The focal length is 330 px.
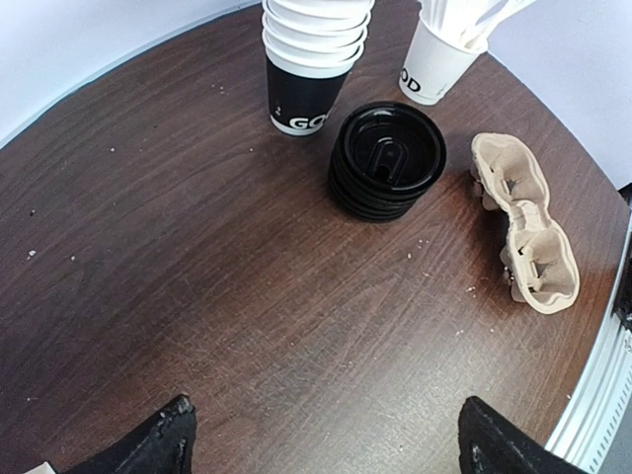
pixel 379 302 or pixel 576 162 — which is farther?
pixel 576 162

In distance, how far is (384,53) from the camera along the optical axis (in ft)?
1.40

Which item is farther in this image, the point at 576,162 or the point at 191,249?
the point at 576,162

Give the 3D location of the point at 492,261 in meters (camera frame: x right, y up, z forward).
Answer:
(0.185, -0.016, 0.336)

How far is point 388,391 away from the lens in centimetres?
27.0

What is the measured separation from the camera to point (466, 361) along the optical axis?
291 mm

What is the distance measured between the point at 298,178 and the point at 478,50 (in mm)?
253

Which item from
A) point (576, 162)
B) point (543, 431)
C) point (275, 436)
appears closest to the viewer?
point (275, 436)

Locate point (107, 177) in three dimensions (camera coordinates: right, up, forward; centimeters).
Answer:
(-22.3, 7.1, 28.6)

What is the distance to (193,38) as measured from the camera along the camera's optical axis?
374 mm

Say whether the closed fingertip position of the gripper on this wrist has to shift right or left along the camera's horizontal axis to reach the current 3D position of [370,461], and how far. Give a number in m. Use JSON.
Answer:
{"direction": "right", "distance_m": 0.039}

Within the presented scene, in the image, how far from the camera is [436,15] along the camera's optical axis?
28.1cm

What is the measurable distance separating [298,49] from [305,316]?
0.22 meters

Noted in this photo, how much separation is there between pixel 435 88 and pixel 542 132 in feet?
0.77

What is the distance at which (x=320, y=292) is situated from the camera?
0.29m

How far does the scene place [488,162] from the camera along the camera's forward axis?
36.3 cm

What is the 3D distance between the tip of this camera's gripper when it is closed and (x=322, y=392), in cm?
18.1

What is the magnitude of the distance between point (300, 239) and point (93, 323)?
0.21m

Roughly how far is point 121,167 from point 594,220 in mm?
647

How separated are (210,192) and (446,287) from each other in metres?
0.25

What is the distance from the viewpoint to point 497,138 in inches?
13.60

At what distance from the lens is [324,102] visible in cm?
29.3

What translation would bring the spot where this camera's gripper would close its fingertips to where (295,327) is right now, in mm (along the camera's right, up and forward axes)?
(-26, -15, 182)

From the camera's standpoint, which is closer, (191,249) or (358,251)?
(191,249)

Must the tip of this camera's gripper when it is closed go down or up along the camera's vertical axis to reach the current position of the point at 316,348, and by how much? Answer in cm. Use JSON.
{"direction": "down", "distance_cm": 3.3}

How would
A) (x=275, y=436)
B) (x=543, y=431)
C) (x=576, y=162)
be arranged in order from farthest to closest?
(x=576, y=162) > (x=543, y=431) > (x=275, y=436)

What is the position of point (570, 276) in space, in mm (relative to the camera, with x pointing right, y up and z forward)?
(277, -34, 305)
